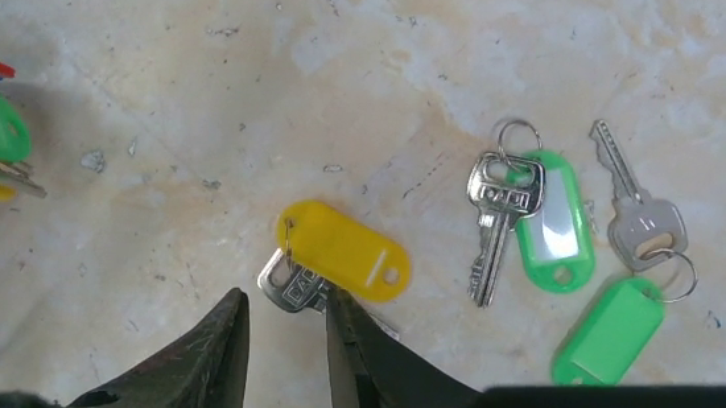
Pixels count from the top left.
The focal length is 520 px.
the yellow key tag near x=331, y=244 size along longest axis (cm)	5
gripper opening for the yellow key tag near x=331, y=244 (cm)	2
sensor-to-green tag near x=625, y=318 distance (cm)	17
